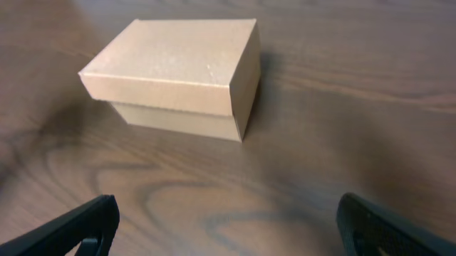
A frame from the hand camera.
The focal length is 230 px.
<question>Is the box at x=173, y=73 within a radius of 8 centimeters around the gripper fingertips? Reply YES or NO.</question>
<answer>NO</answer>
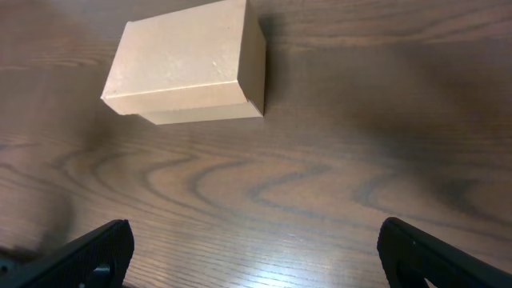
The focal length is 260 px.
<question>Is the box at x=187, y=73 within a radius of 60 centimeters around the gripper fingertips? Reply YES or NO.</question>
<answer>YES</answer>
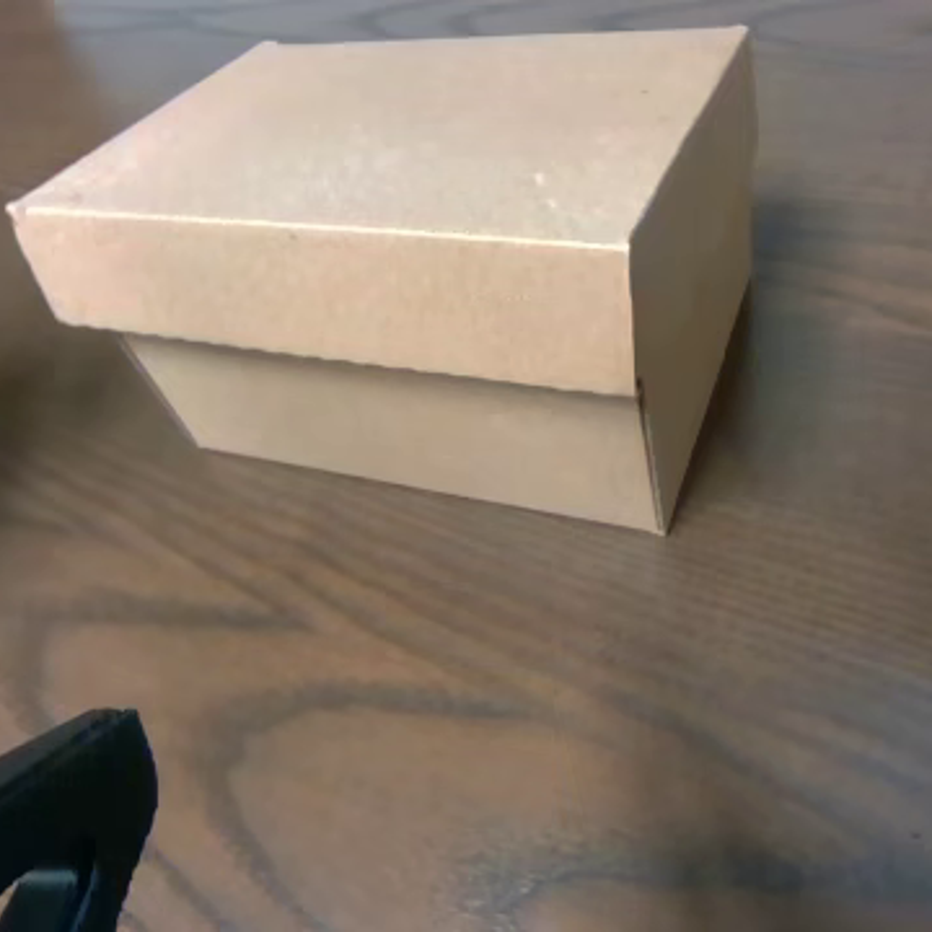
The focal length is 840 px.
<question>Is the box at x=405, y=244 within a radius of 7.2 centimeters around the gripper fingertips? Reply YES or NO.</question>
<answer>NO</answer>
